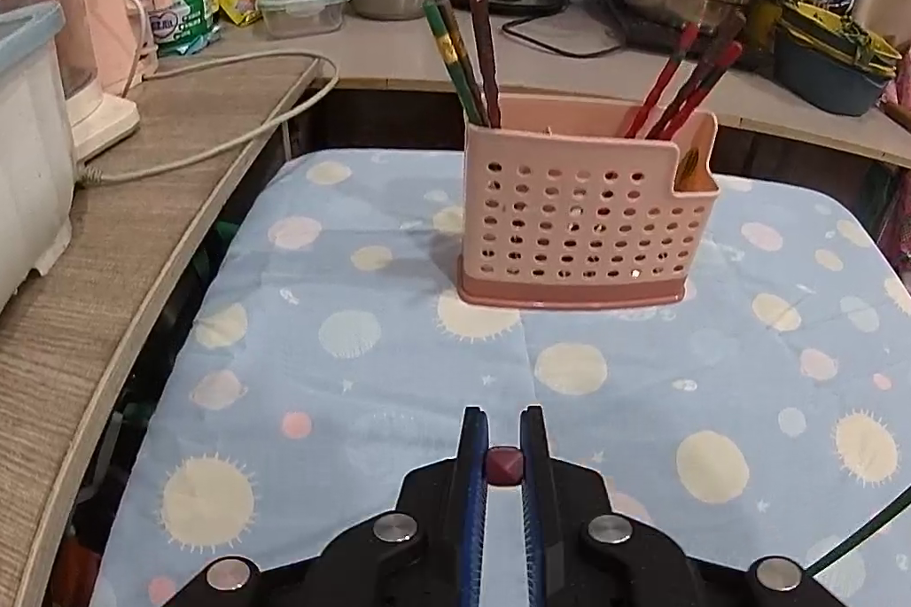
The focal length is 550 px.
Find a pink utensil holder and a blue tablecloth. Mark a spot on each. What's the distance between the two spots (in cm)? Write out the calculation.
Pink utensil holder: pixel (582, 220), depth ~ 36.8 cm
Blue tablecloth: pixel (768, 344), depth ~ 40.4 cm
Gap in the image plane ~ 18.6 cm
Depth gap = 40.4 - 36.8 = 3.6 cm
Straight-line distance = sqrt(gap in the image plane**2 + depth gap**2) = sqrt(18.6**2 + 3.6**2) = 18.9 cm
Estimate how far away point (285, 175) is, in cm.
53.4
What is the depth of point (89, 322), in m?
0.278
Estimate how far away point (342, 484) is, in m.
0.295
